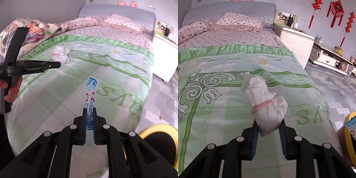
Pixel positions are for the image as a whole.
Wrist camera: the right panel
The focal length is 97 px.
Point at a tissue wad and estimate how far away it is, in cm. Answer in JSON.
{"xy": [266, 104], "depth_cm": 10.4}
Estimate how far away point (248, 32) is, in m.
1.071
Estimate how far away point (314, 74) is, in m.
1.531
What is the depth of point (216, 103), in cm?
25.7
